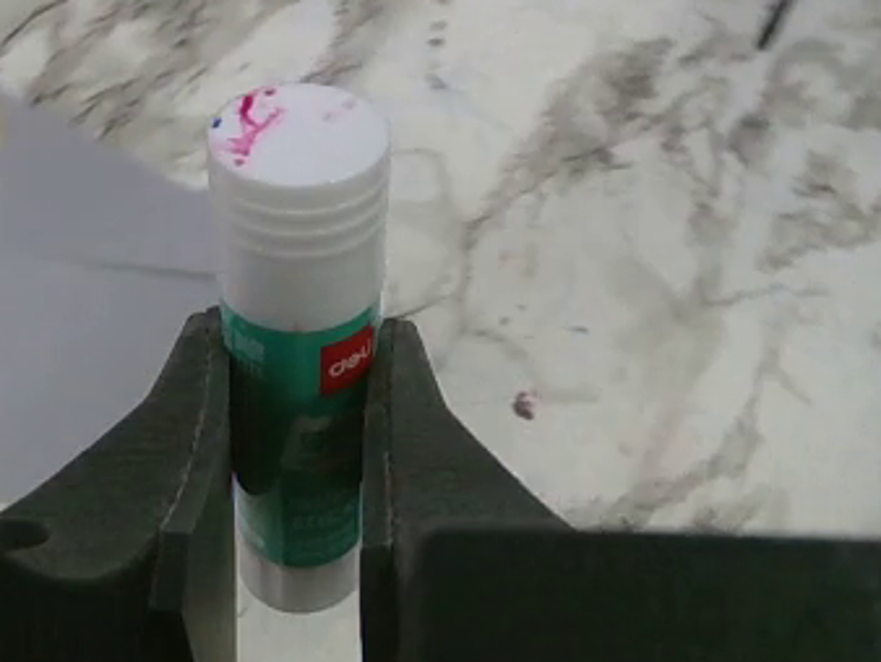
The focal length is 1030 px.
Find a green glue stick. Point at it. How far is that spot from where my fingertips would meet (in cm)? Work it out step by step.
Where the fingertips would meet: pixel (314, 343), depth ≈ 14.9 cm
Green glue stick: pixel (295, 149), depth ≈ 10.9 cm
Ahead = object depth − fingertip depth = 10.9 − 14.9 = -4.0 cm
Right of the fingertips ≈ 0.0 cm
Down from the fingertips ≈ -2.6 cm
Straight-line distance = √(ahead² + right² + down²) = √((-4.0)² + 0.0² + (-2.6)²) = 4.8 cm
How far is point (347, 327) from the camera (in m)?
0.120
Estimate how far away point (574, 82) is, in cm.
40.3
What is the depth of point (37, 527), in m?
0.076
